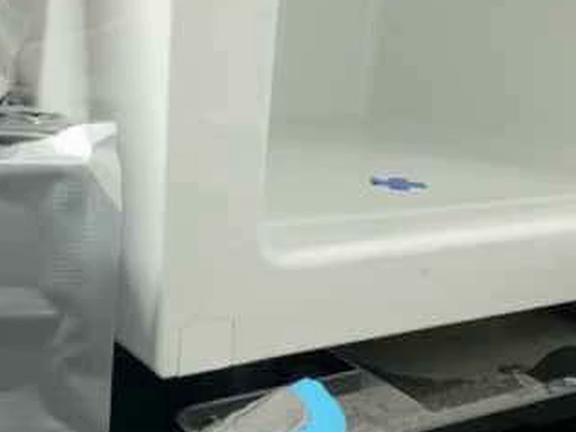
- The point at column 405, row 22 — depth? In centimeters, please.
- About 56.0 cm
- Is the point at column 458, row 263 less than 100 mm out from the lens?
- No
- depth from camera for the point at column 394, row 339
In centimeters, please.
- About 33.0 cm
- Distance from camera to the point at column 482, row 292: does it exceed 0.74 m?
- No
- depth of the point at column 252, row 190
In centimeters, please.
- About 23.2 cm
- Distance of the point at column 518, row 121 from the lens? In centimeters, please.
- About 49.2 cm
